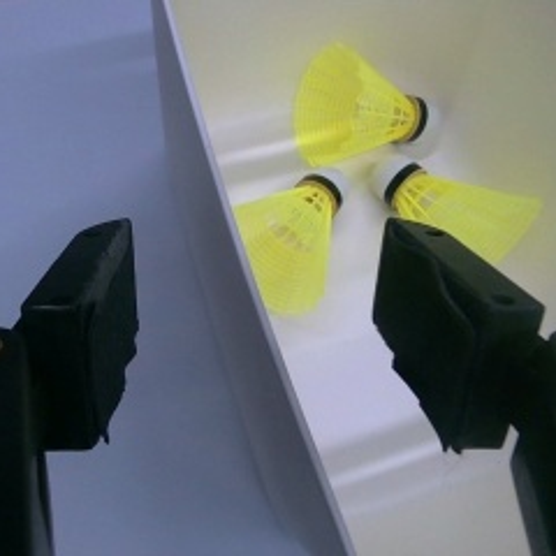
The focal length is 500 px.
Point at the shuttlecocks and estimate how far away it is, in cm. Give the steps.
Pixel: (288, 239)
Opposite edges: (283, 193), (323, 282)
Apparent size = √((323 - 283)² + (282 - 193)²) = 98 px
Physical size ≈ 4.8 cm
Distance from the camera = focal length · physical size / apparent size = 500 · 4.8 / 98 = 24.5 cm
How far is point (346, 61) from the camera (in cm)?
25.8
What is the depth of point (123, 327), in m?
0.096
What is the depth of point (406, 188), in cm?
26.9
